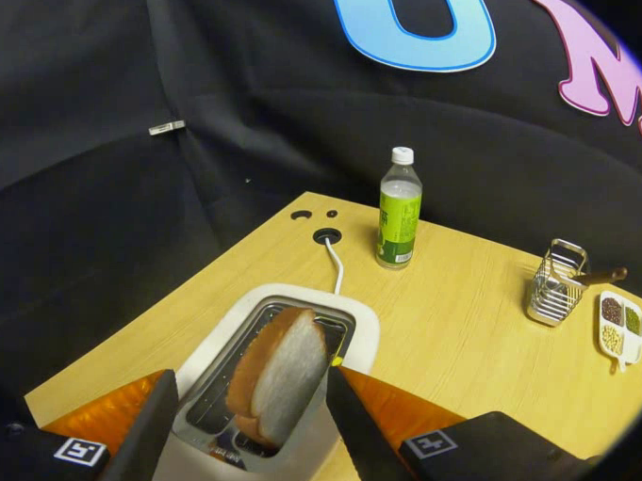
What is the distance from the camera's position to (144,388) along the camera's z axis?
10.1 cm

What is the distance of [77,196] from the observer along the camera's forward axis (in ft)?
1.99

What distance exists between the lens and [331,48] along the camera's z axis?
0.55 metres

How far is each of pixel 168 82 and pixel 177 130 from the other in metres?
0.18

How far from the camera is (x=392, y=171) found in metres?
0.46

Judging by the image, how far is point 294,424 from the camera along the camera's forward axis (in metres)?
0.16

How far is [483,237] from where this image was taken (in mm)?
639

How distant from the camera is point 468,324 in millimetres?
418

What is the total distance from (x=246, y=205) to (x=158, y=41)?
685mm

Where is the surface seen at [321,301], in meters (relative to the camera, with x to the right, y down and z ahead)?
(0.001, 0.057, 0.247)

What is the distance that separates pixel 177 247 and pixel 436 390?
864mm

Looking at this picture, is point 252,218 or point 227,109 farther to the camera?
point 252,218

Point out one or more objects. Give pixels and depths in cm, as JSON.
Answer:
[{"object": "table", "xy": [462, 343], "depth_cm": 39.1}, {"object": "bottle", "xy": [399, 209], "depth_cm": 47.1}]

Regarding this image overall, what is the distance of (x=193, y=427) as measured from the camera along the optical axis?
148 mm

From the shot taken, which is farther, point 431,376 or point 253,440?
point 431,376

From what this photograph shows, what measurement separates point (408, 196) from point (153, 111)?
29.59 inches

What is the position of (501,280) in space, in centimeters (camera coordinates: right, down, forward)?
(33.2, 7.7, 48.9)

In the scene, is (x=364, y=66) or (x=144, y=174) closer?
(x=364, y=66)
